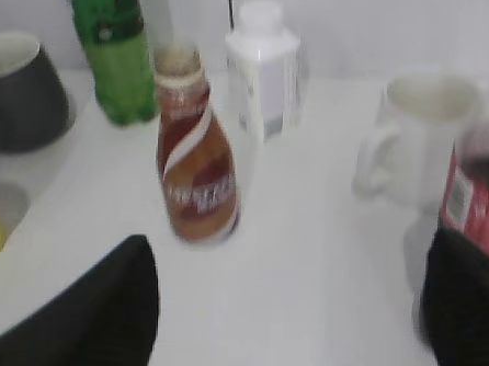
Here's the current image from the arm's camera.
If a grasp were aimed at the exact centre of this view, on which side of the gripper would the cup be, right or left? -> Right.
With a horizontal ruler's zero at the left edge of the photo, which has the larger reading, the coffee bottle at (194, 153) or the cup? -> The cup.
